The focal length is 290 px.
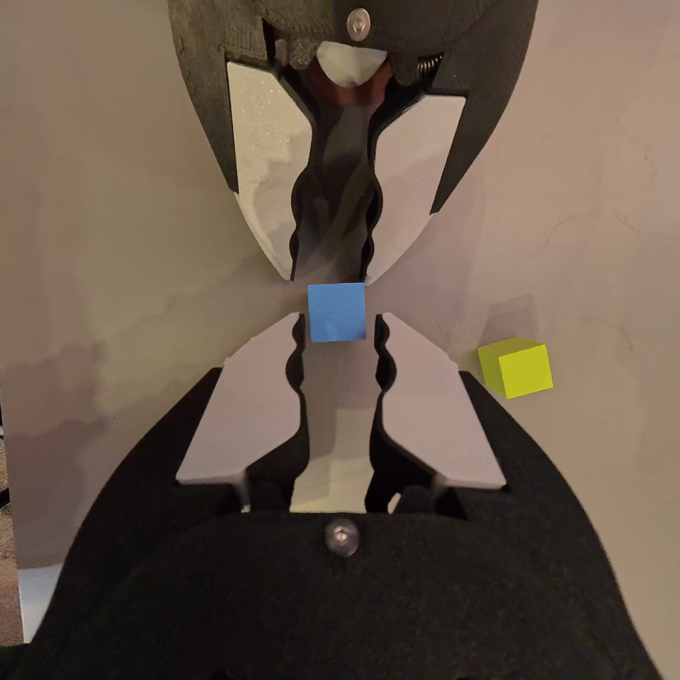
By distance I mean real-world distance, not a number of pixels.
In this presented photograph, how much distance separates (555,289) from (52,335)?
12.25 inches

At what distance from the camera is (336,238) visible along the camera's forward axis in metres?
0.169

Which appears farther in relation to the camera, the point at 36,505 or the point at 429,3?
the point at 36,505

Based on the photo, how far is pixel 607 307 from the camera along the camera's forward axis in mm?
174

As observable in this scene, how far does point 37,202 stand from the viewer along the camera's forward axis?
0.542 ft

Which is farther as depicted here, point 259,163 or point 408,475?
point 259,163

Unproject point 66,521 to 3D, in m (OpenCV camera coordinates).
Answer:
(-0.192, 0.127, 0.200)

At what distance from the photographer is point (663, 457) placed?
190 mm

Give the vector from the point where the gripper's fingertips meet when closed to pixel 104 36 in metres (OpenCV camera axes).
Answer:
(-0.125, -0.150, 0.008)

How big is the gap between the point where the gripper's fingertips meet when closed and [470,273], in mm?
88

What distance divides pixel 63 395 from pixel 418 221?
239 mm

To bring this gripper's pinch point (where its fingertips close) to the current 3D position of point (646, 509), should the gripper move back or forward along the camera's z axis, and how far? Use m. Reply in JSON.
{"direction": "forward", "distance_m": 0.054}

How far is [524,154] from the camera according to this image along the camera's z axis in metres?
0.160

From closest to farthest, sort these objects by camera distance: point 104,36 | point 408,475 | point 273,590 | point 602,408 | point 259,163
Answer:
point 273,590
point 408,475
point 259,163
point 104,36
point 602,408

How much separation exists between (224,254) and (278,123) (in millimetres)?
93

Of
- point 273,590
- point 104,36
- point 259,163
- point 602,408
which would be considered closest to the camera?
point 273,590

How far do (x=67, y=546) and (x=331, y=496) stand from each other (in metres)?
0.193

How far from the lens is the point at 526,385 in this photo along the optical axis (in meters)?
0.157

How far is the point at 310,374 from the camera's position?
18.3 centimetres

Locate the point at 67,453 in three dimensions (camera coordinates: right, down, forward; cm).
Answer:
(-18.3, 7.6, 19.2)

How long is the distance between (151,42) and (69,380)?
0.658ft

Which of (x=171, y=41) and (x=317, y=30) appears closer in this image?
(x=317, y=30)

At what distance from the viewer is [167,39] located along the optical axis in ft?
0.496

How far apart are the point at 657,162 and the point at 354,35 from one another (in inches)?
7.70

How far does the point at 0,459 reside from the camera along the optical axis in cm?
100.5

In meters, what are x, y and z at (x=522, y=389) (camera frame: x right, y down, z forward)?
(0.101, 0.027, 0.158)

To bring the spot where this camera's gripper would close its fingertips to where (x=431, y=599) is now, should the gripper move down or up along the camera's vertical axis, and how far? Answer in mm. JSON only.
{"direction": "down", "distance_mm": 49}
